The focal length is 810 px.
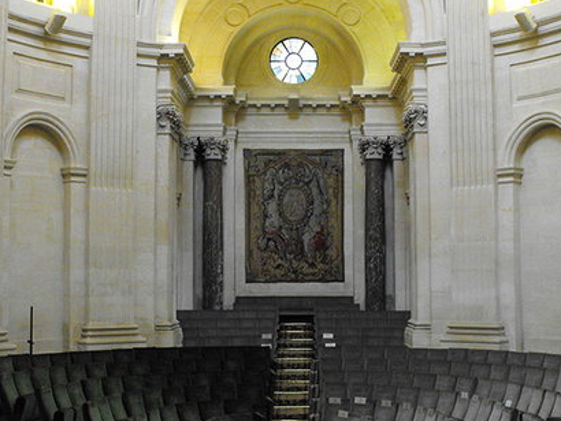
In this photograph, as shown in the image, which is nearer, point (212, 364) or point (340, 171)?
point (212, 364)

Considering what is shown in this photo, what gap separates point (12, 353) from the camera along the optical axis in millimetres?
16348

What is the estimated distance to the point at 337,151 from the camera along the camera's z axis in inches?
1038

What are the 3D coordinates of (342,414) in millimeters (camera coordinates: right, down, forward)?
(826, 2707, 10783)

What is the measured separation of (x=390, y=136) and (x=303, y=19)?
5.46 metres

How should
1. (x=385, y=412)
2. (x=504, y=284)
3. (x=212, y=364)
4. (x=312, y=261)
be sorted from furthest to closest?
(x=312, y=261)
(x=504, y=284)
(x=212, y=364)
(x=385, y=412)

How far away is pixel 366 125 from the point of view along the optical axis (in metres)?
24.3

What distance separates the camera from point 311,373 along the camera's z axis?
15.0 metres

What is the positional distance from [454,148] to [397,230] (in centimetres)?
637

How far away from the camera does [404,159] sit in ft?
79.3

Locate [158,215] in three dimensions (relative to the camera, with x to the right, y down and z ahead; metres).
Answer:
(-2.89, 0.11, 19.29)

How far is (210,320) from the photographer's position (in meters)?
21.2

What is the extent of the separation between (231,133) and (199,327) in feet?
24.7

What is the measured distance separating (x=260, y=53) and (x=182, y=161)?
5.31 metres

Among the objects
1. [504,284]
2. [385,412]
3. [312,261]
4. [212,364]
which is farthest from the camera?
[312,261]

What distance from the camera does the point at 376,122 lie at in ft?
79.8

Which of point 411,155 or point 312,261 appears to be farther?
point 312,261

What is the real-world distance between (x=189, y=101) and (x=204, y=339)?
794 cm

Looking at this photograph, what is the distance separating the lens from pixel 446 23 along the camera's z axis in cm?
1870

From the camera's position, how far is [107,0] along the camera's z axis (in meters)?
18.7

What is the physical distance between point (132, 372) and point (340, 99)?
1404cm

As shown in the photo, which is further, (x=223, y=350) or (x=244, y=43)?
(x=244, y=43)

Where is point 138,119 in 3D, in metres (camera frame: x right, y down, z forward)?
(-3.30, -2.12, 18.99)
